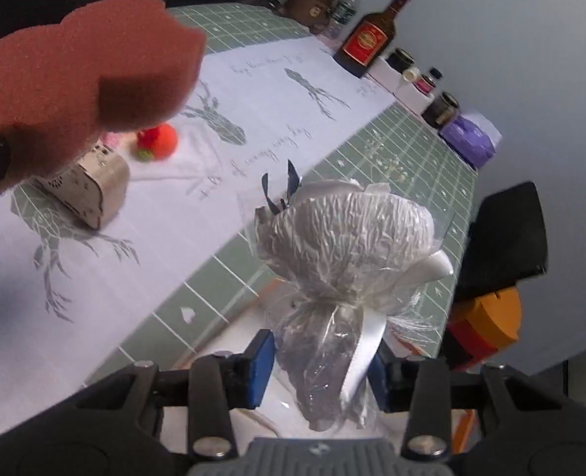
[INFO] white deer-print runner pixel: x=141, y=198
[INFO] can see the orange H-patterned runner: false
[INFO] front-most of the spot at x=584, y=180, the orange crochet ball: orange crochet ball
